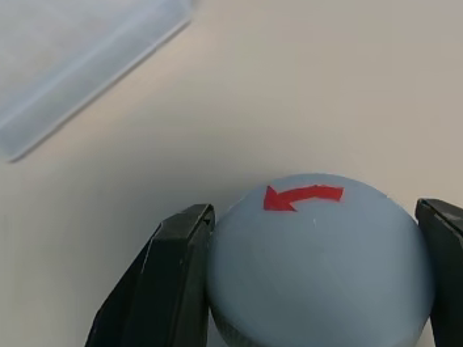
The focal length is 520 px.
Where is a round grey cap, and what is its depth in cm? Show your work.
Position in the image: (322, 284)
Opposite edges: (210, 263), (433, 295)
Size in the image = √((433 − 210)² + (295 − 263)²) = 225 px
Actual size ≈ 4.8 cm
Depth = focal length × actual size ÷ size in the image = 520 × 4.8 ÷ 225 = 11.1 cm
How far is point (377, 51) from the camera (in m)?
0.195
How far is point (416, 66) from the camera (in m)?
0.190
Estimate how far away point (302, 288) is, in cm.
10.5
